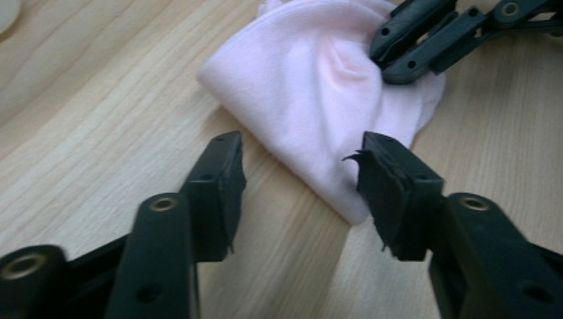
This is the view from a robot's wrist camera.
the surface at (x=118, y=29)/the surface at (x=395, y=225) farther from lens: The surface at (x=118, y=29).
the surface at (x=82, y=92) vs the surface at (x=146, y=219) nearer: The surface at (x=146, y=219).
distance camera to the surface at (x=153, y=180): 10.3 centimetres.
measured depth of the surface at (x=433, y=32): 11.6 centimetres.
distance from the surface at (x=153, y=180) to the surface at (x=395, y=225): 8.1 centimetres.
